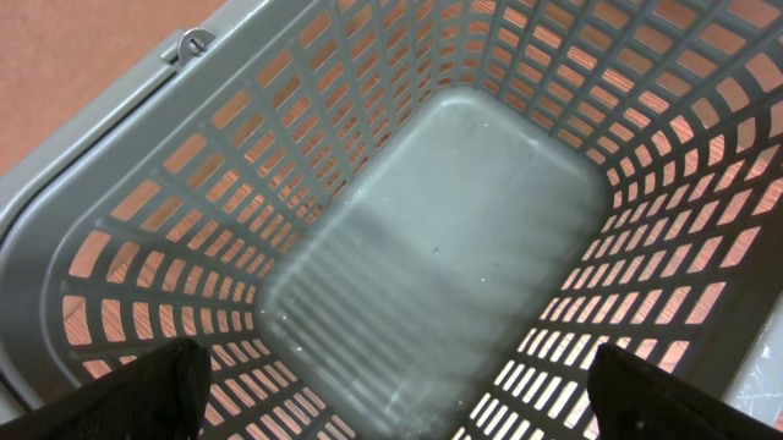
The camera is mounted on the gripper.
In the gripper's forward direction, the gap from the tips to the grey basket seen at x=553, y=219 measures 0.273 meters.
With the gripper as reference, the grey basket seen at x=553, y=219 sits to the right.
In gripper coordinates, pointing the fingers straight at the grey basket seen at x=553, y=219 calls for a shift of 0.154 meters to the right and 0.094 meters down.
